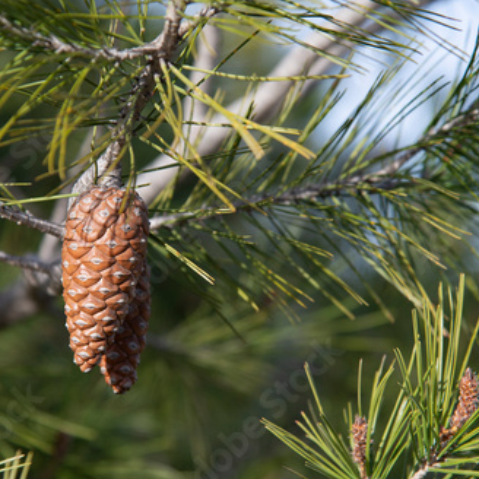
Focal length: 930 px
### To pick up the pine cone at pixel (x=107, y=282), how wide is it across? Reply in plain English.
For the pine cone at pixel (x=107, y=282), the width is 0.037 metres.

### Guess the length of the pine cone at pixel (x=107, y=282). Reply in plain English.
The actual length of the pine cone at pixel (x=107, y=282) is close to 0.089 metres.

